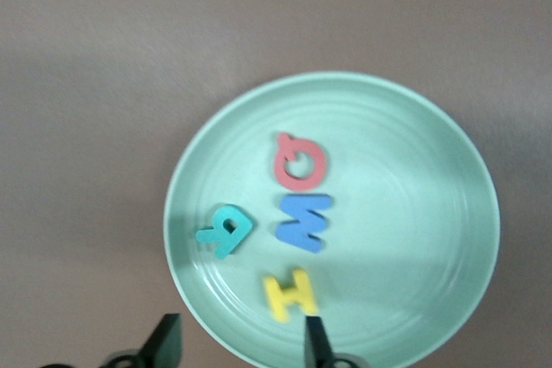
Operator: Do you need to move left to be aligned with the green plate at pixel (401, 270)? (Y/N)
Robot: N
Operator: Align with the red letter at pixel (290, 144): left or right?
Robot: Right
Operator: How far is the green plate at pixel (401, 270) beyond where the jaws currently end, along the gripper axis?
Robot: 7.0 cm
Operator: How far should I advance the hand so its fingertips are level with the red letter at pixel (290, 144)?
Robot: 6.2 cm
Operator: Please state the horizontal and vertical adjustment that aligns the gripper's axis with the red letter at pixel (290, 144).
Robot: Right 2.7 cm and up 9.7 cm
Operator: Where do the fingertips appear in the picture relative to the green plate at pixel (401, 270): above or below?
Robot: Below
